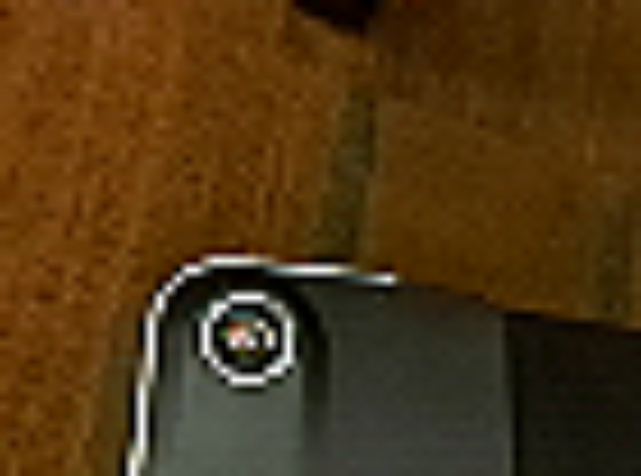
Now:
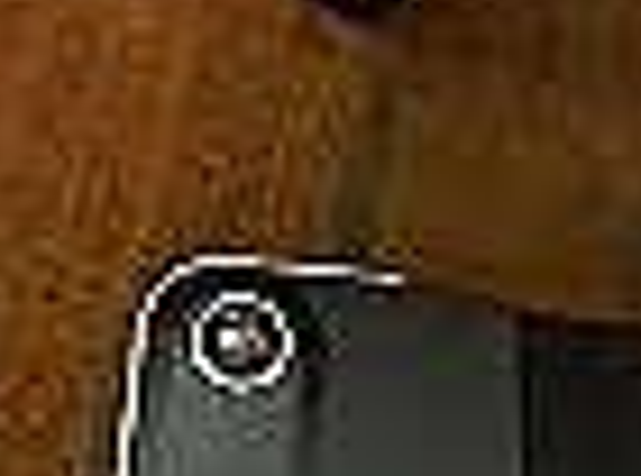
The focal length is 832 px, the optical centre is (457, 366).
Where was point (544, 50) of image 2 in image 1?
[522, 58]
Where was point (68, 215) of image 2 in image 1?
[61, 216]
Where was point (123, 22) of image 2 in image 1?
[114, 30]
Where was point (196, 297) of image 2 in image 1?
[205, 296]
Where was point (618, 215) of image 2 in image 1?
[593, 218]
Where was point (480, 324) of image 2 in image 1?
[473, 323]
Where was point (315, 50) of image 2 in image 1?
[302, 58]
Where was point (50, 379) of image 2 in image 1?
[46, 378]
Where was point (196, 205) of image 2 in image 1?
[188, 207]
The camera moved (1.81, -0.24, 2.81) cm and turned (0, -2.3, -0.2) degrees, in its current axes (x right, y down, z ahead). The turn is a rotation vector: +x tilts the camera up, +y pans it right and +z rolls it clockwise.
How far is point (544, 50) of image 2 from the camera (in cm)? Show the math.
Same point in image 1: (522, 58)
Lens distortion: small
Corrected for the turn = (522, 58) rotated by (0, 2.3, 0.2) degrees = (557, 57)
Disparity in x = 557 - 544 = 13 px
Pixels from centre = 557 - 457 = 100 px
Depth = (focal length * move right - pixels from centre * move ahead) / disparity = (832 * 1.81 - 100 * 2.81) / 13 = (1505.92 - 281) / 13 = 1224.92 / 13 = 94.2 cm
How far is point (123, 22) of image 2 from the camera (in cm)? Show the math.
Same point in image 1: (114, 30)
Lens distortion: small
Corrected for the turn = (114, 30) rotated by (0, 2.3, 0.2) degrees = (154, 34)
Disparity in x = 154 - 123 = 31 px
Pixels from centre = 154 - 457 = -303 px
Depth = (focal length * move right - pixels from centre * move ahead) / disparity = (832 * 1.81 - (-303) * 2.81) / 31 = (1505.92 - (-851.43)) / 31 = 2357.35 / 31 = 76.0 cm
